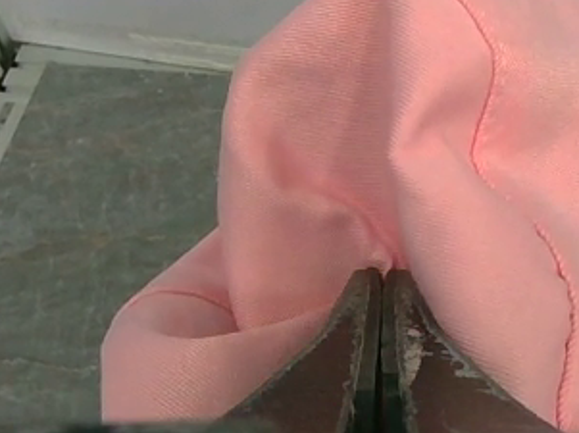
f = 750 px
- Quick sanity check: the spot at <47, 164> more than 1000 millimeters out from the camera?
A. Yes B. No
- B
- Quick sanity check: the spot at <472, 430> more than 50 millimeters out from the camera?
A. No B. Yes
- B
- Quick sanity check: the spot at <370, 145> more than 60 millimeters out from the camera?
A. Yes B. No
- A
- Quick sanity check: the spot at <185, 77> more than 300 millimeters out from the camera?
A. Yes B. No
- A
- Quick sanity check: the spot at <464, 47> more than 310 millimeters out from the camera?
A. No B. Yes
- A
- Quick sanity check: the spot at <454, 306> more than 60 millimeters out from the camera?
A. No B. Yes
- B
